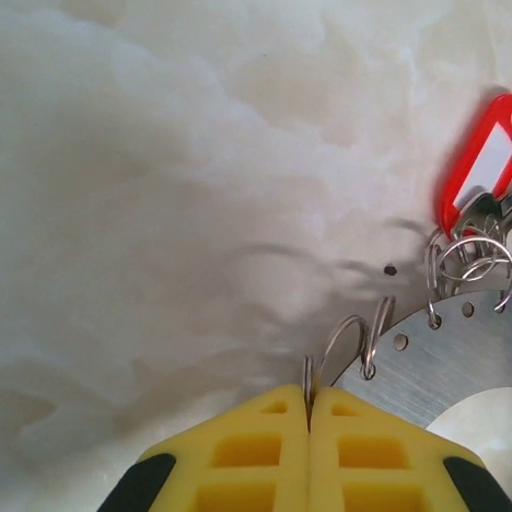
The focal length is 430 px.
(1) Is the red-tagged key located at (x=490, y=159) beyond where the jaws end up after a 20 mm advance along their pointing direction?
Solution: Yep
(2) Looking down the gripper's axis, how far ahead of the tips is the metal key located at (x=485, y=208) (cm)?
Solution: Approximately 5.2 cm
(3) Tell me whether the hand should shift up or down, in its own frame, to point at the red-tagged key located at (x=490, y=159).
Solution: Up
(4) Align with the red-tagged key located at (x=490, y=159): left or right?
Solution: Right
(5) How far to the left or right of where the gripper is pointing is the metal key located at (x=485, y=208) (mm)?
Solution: 52 mm right
